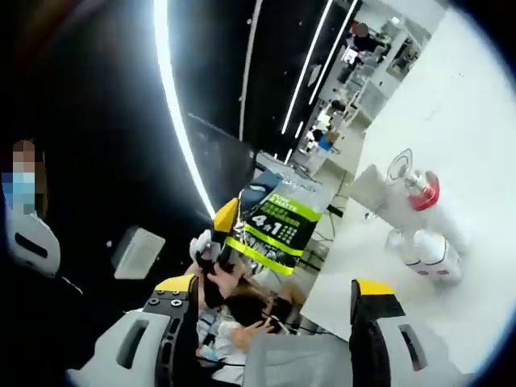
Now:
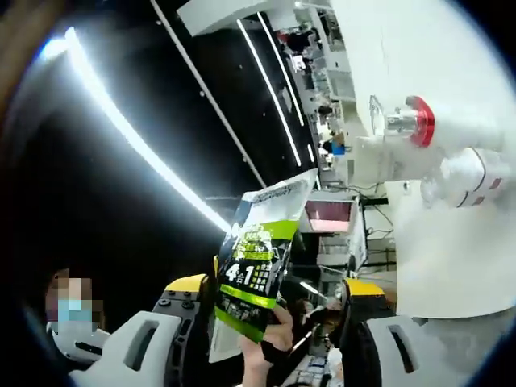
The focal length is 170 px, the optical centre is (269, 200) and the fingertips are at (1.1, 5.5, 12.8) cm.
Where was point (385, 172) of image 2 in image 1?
[372, 202]
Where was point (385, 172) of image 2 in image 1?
[371, 203]
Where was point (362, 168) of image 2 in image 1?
[358, 187]
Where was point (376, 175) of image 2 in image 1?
[363, 199]
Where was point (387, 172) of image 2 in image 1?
[373, 204]
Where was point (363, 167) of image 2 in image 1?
[358, 187]
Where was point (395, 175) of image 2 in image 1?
[377, 210]
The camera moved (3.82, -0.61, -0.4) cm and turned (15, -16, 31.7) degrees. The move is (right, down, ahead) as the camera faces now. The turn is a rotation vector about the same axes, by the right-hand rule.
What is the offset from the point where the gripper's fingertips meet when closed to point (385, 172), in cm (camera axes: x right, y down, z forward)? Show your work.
Match in image 1: (372, 202)
Lens distortion: too large to triangulate
Estimated depth ≈ 14.0 cm
Right of the camera ≈ 11.7 cm
Down from the camera ≈ -2.9 cm
Offset = (right, down, depth) - fingertips = (11.7, -2.9, 14.0) - (1.1, 5.5, 12.8) = (10.6, -8.4, 1.2) cm
Between the fingers? no
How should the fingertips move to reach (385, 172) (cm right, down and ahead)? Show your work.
Match in image 1: (371, 203)
Lens distortion: too large to triangulate
Estimated depth ≈ 14.1 cm
Right of the camera ≈ 11.8 cm
Down from the camera ≈ -2.8 cm
Offset = (right, down, depth) - fingertips = (11.8, -2.8, 14.1) - (1.1, 5.5, 12.8) = (10.7, -8.3, 1.3) cm
Between the fingers? no
